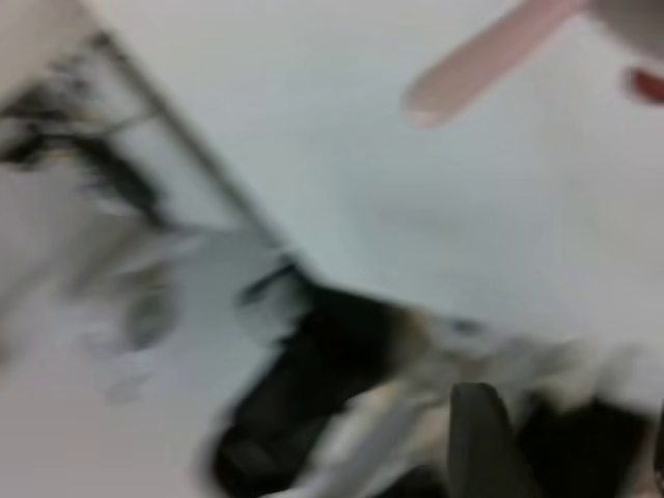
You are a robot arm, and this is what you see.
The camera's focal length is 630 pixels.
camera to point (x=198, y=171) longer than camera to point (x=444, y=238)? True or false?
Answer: True.
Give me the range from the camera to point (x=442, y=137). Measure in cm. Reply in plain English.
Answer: Roughly 43.1 cm.
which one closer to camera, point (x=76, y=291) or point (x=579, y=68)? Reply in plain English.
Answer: I'd say point (x=579, y=68).
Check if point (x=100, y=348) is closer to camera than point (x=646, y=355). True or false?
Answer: False.
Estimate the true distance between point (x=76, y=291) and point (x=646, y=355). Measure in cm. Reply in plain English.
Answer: Close to 273.1 cm.
